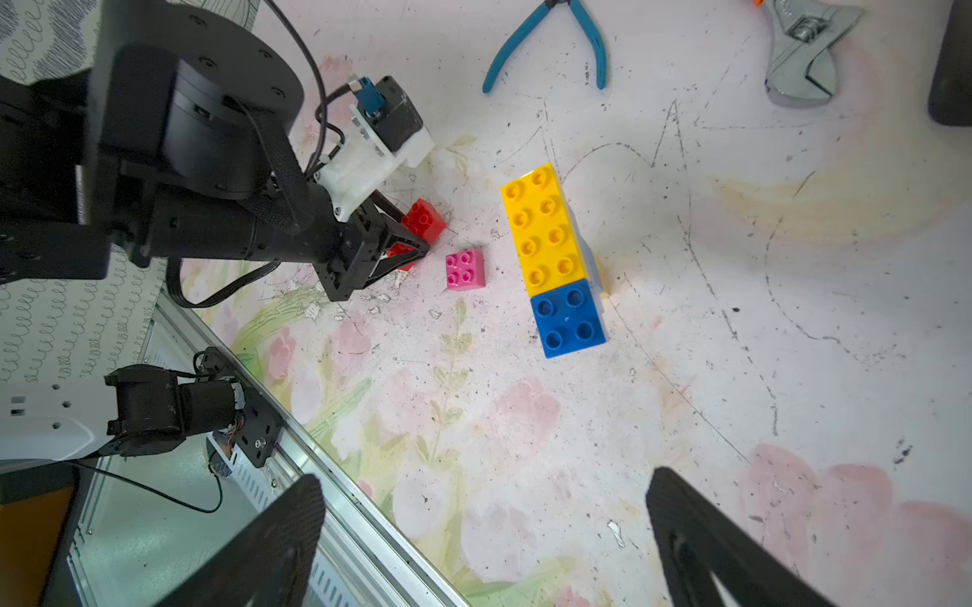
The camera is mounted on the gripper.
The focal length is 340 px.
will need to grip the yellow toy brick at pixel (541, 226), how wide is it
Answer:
Approx. 3.2cm.
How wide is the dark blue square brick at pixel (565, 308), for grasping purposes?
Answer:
Approx. 3.1cm.
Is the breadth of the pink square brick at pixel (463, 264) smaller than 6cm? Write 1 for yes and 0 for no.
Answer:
1
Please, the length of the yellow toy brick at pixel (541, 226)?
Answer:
Approx. 6.2cm.
